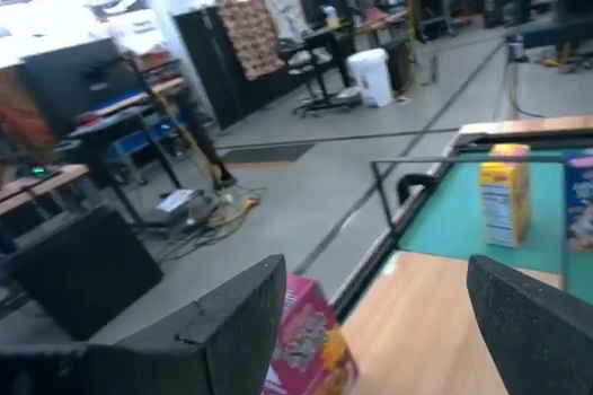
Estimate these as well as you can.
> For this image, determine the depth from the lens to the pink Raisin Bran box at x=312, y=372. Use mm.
The camera sees the pink Raisin Bran box at x=312, y=372 at a depth of 287 mm.
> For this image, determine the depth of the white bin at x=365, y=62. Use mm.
The camera sees the white bin at x=365, y=62 at a depth of 4123 mm.
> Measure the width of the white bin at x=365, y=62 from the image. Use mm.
For the white bin at x=365, y=62, the width is 385 mm.
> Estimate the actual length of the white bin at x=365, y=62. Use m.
At its longest, the white bin at x=365, y=62 measures roughly 0.604 m.
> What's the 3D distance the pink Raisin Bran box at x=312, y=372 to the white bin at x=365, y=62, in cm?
The 3D distance between the pink Raisin Bran box at x=312, y=372 and the white bin at x=365, y=62 comes to 422.8 cm.
